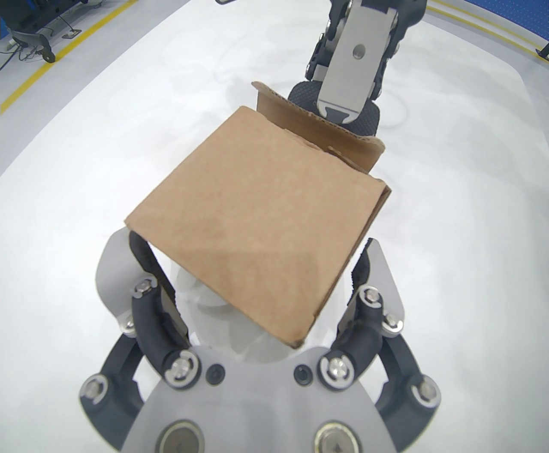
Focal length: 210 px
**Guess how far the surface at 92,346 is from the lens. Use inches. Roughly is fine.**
Roughly 5 in

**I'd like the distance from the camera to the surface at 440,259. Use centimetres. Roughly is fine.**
Roughly 17 cm

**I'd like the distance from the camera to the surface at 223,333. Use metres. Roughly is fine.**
Roughly 0.14 m

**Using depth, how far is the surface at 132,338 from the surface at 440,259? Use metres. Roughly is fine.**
Roughly 0.23 m

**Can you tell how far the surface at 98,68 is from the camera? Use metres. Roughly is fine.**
Roughly 1.14 m

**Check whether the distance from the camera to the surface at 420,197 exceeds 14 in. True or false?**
False

